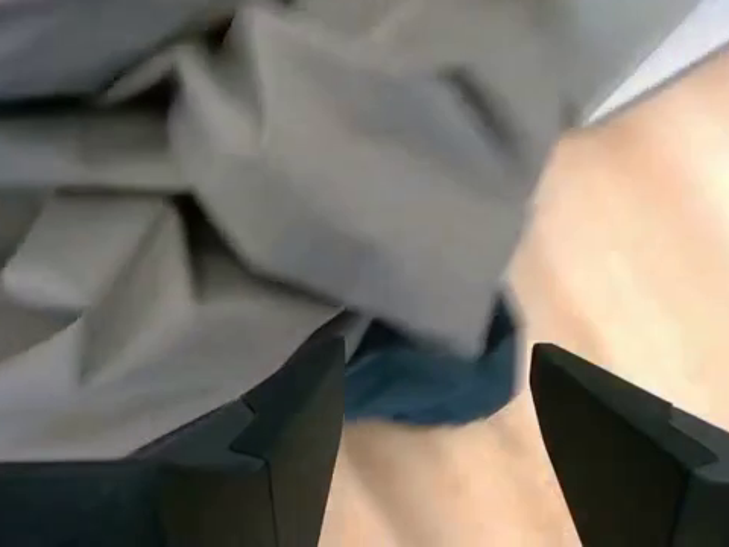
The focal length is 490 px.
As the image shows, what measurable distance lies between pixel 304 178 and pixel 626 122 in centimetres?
20.2

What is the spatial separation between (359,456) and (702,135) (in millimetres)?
258

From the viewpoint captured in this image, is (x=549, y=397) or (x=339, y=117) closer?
(x=549, y=397)

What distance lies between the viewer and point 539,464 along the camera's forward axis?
0.226 meters

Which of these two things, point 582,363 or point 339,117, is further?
point 339,117

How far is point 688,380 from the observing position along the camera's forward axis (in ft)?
0.782

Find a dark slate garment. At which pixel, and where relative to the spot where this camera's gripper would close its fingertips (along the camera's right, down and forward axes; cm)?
[430,379], offset (1.1, 2.6, 9.9)

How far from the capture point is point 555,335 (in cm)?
24.0

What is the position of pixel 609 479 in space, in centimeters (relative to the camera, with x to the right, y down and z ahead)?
(3.7, 3.1, 7.2)

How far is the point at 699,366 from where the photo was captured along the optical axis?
240 millimetres

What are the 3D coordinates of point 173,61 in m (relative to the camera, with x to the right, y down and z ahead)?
(-0.066, -0.074, 0.176)

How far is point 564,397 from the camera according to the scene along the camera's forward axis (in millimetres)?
86

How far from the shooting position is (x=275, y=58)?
0.563 feet

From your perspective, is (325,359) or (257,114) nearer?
(325,359)

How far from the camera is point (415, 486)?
0.727 ft

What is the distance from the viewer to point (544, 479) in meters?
0.225

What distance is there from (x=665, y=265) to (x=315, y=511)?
0.243 m

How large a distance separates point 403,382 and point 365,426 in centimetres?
3.4
